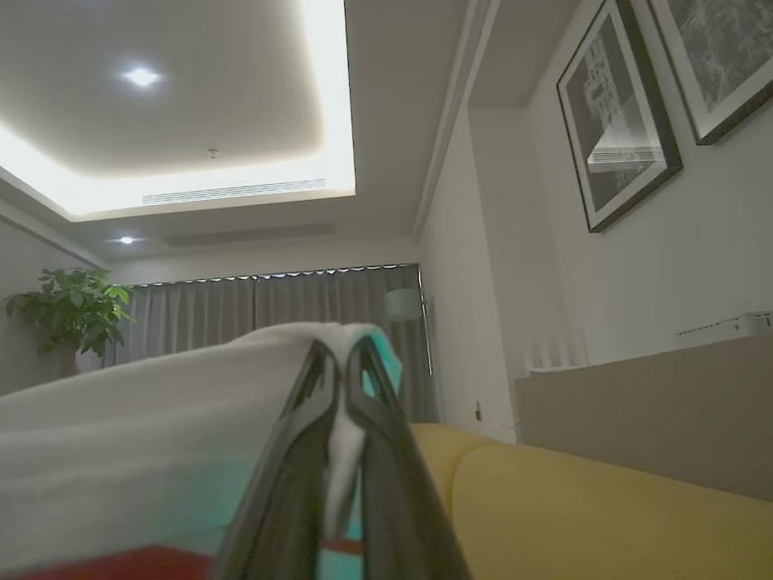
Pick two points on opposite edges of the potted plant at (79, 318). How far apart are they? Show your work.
Physical span ≈ 75.9 cm
Edge pixels: (43, 270), (104, 351)
Span in the image = √((104 − 43)² + (351 − 270)²) = 101 px
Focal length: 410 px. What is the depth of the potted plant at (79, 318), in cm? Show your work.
Distance from the camera = focal length × physical span ÷ span in the image = 410 × 75.9 ÷ 101 = 308.1 cm
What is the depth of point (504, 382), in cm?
165.8
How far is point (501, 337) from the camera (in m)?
1.666
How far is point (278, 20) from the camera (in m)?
1.785
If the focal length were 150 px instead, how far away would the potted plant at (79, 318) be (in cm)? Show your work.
Distance from the camera = focal length × physical span ÷ span in the image = 150 × 75.9 ÷ 101 = 112.7 cm
